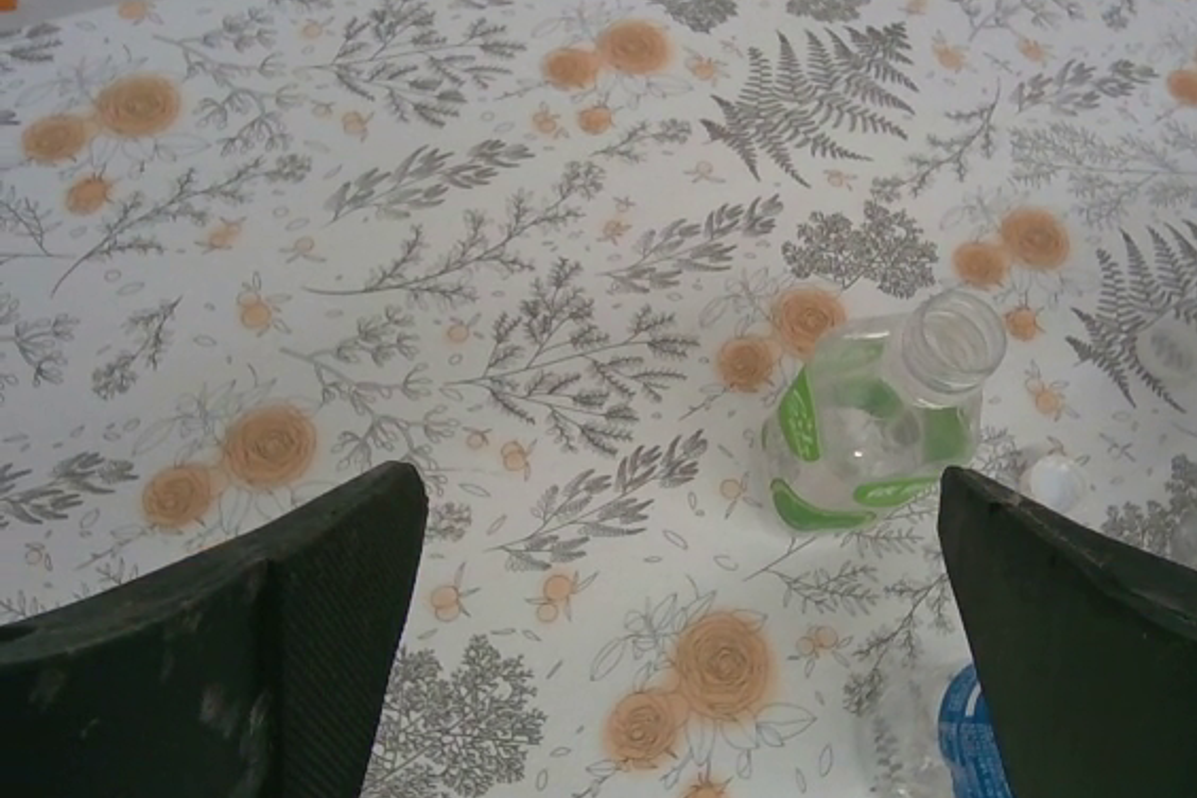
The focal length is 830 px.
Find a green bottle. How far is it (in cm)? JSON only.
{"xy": [881, 429], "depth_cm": 27.7}
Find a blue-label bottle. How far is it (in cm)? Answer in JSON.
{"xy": [973, 769], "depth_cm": 26.6}
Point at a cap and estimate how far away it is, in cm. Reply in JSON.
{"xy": [1051, 482], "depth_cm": 40.2}
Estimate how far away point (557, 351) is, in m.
0.402
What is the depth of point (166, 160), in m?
0.415
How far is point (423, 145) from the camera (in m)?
0.437
